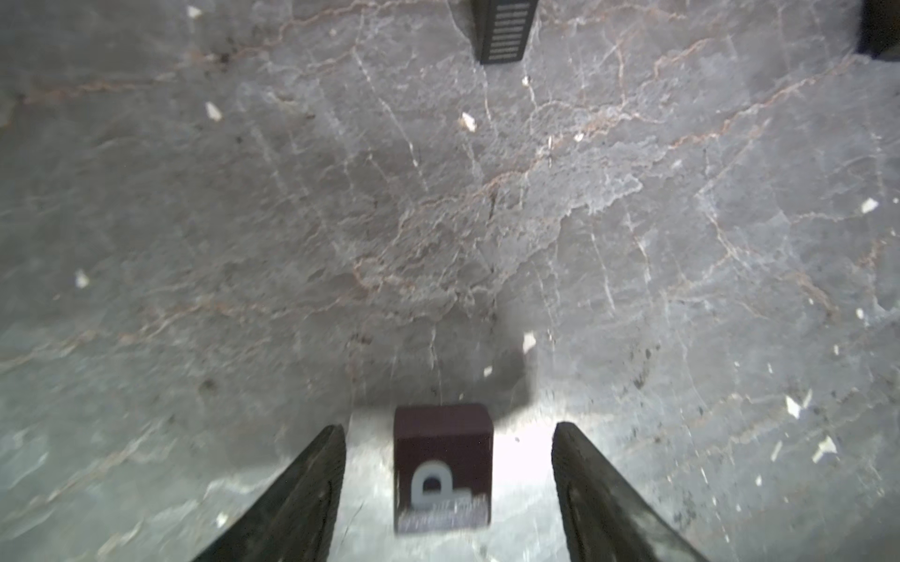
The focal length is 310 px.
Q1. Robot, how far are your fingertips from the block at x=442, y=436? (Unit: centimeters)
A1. About 0.8cm

